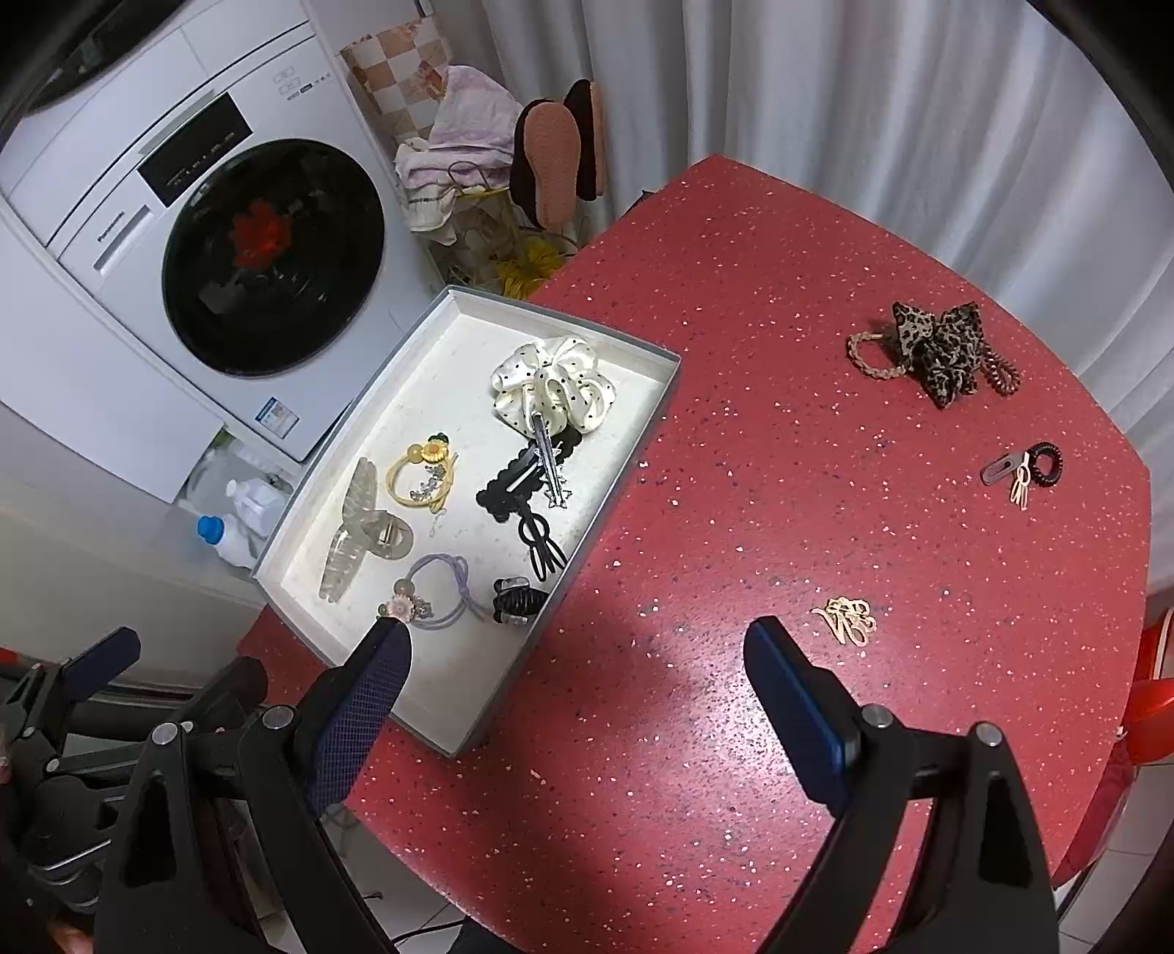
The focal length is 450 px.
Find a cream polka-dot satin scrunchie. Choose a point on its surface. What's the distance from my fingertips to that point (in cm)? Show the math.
Where the fingertips would meet: pixel (579, 627), depth: about 12.9 cm
Cream polka-dot satin scrunchie: pixel (552, 379), depth: about 26.3 cm
Forward = object depth - fingertip depth = 26.3 - 12.9 = 13.4 cm
Right of the fingertips: about -1.5 cm
Down from the fingertips: about -11.0 cm
Straight-line distance = sqrt(forward^2 + right^2 + down^2) = sqrt(13.4^2 + (-1.5)^2 + (-11.0)^2) = 17.4 cm
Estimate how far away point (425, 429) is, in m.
0.33
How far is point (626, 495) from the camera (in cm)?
29.5
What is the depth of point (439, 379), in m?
0.35
